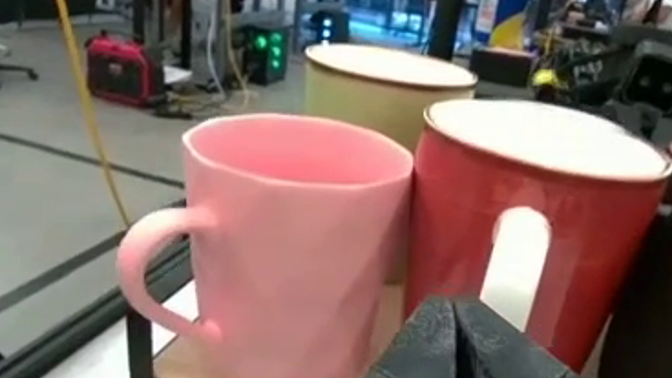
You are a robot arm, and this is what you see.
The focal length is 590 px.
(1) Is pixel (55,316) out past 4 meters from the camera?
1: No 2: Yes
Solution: 1
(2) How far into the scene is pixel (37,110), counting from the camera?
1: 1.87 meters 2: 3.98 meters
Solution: 2
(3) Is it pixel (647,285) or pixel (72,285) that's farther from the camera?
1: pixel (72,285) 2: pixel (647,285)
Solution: 1
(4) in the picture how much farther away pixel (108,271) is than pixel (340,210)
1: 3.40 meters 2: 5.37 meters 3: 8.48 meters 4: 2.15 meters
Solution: 4
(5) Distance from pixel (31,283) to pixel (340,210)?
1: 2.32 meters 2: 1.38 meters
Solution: 1
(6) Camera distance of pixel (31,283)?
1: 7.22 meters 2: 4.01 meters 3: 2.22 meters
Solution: 3
